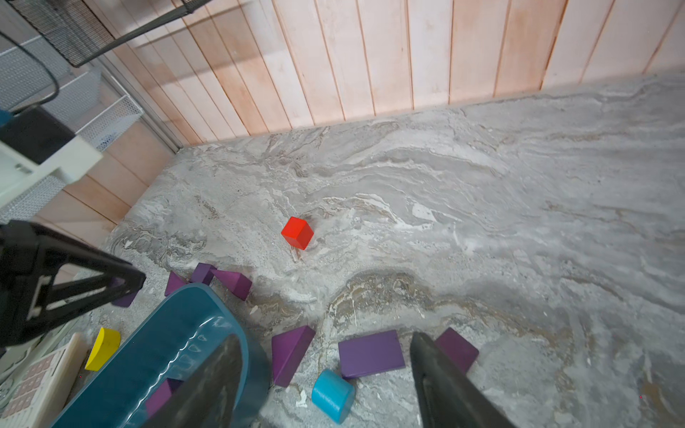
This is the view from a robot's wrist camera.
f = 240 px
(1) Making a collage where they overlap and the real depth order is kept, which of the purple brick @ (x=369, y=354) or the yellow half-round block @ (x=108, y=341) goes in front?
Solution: the purple brick
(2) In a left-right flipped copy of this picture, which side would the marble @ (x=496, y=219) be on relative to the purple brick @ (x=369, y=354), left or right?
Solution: left
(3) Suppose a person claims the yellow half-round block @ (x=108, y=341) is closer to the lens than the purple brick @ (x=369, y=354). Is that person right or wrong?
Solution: wrong
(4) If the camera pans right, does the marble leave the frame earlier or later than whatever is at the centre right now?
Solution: later
